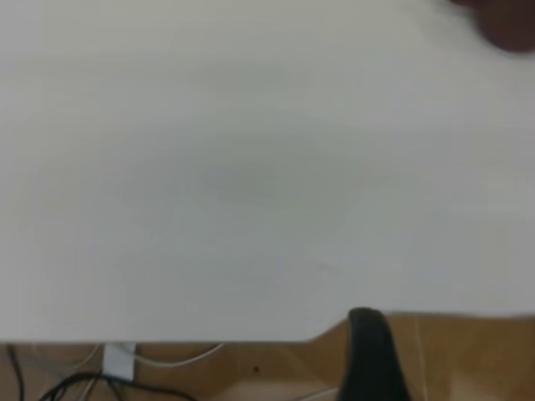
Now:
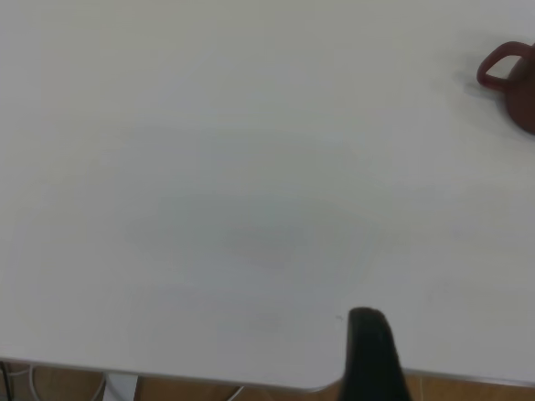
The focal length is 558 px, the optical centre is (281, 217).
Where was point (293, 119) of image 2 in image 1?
[253, 59]
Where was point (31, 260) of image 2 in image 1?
out of view
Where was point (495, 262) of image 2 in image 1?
[474, 191]
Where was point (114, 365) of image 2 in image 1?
[96, 337]
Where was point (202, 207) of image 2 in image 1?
[167, 165]
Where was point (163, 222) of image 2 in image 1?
[128, 186]
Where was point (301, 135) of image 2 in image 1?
[263, 76]
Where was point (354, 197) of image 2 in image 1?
[325, 138]
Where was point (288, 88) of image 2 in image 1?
[245, 25]
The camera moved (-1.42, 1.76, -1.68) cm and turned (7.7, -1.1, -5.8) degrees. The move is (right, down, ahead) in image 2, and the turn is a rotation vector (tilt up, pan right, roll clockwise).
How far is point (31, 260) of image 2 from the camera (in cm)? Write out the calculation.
In image 1: out of view, so can't triangulate
Depth by eye ≈ 41.6 cm
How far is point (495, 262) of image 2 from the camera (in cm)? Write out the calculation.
In image 1: (474, 191)
Lens distortion: small
Without the rotation = (474, 191) rotated by (-7.7, 1.1, 5.8) degrees = (485, 287)
Parallax in y = 287 - 262 = 25 px
Pixels from centre = 287 - 217 = 70 px
Depth = (focal length × move down - pixels from centre × move ahead) / parallax = (558 × 1.76 - 70 × (-1.68)) / 25 = (982.08 - (-117.6)) / 25 = 1099.68 / 25 = 44.0 cm
